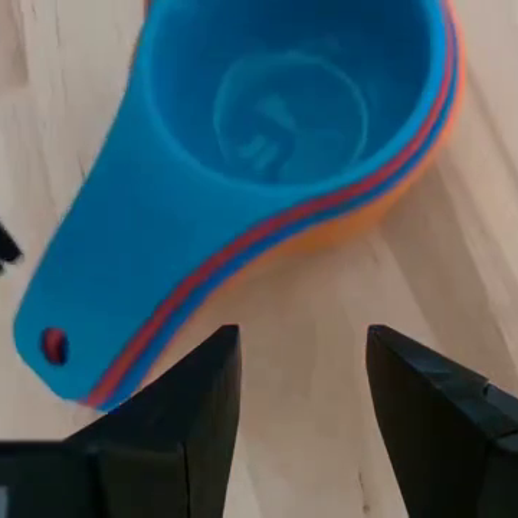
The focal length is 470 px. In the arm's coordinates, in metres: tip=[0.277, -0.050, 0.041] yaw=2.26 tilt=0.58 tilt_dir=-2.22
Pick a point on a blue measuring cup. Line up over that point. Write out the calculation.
Blue measuring cup: at (287, 95)
Spot straight below the gripper: (318, 346)
Offset right in the picture ≈ -0.008 m
Offset up in the picture ≈ 0.079 m
Picture right, in the arm's axes = (cos(yaw), sin(yaw)) = (cos(2.26), sin(2.26)) = (-0.636, 0.772)
Picture up, in the arm's axes = (-sin(yaw), cos(yaw)) = (-0.772, -0.636)
Move = offset right · picture right + offset up · picture up = -0.008 · (-0.636, 0.772) + 0.079 · (-0.772, -0.636) = (-0.056, -0.056) m
Target = tip + move = (0.277, -0.050) + (-0.056, -0.056) = (0.221, -0.106) m
Distance to move = √((-0.056)² + (-0.056)²) = 0.079 m
Lined up before moving (within 0.02 m)? 0.079 ≥ 0.02, so no
